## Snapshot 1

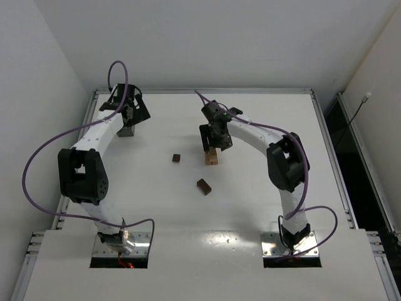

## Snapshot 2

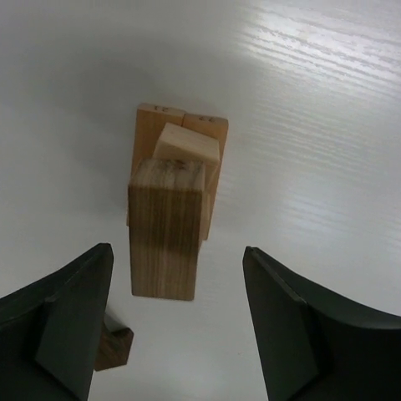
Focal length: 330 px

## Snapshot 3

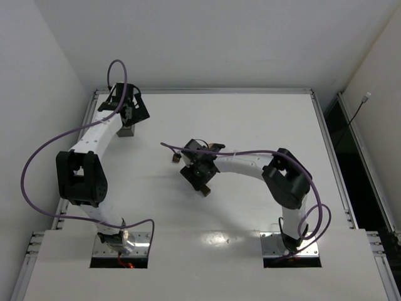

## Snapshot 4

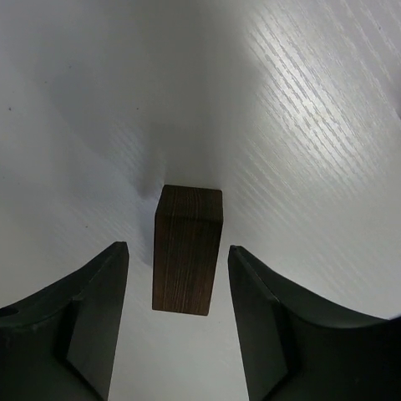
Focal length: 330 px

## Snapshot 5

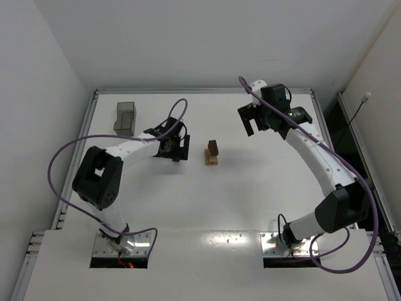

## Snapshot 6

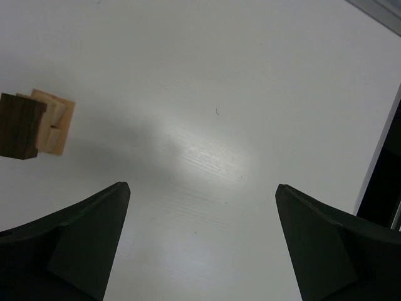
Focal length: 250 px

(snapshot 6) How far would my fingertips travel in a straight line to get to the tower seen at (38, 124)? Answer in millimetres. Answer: 202
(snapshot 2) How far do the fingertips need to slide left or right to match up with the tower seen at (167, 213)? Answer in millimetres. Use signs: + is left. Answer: 3
